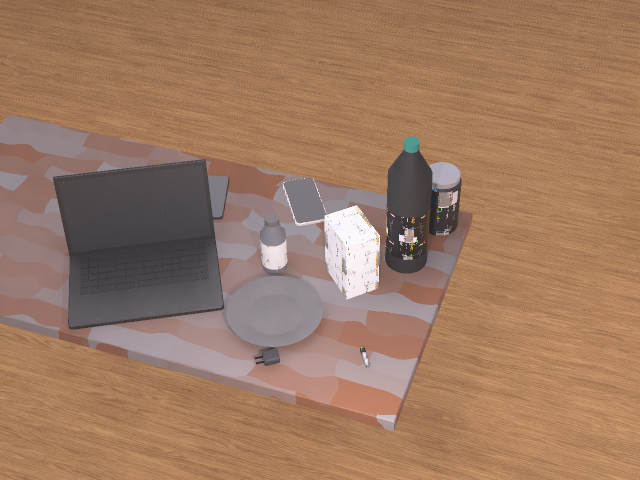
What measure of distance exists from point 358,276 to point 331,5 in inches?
109.97

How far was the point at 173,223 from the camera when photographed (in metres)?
2.19

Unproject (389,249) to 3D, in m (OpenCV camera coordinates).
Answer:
(0.143, 0.020, 2.137)

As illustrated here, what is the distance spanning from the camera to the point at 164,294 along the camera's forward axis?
210.9 centimetres

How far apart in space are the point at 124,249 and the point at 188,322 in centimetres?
25.4

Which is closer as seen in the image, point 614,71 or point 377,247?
point 377,247

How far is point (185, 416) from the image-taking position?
9.760 ft

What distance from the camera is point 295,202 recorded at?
2.32 meters

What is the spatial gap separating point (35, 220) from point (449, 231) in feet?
3.00

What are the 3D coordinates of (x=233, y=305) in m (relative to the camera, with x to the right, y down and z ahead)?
(-0.174, 0.131, 2.080)

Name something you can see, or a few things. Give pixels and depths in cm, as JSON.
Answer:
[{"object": "charger", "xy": [269, 357], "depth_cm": 197.1}, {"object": "bottle", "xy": [273, 245], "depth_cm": 210.4}]

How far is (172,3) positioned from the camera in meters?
4.67

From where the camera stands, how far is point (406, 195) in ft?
6.60

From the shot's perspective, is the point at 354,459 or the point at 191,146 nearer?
the point at 354,459

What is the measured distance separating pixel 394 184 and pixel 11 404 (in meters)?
1.56

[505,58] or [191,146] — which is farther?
[505,58]

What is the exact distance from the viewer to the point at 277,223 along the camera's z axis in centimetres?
208.6

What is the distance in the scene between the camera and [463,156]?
12.542 ft
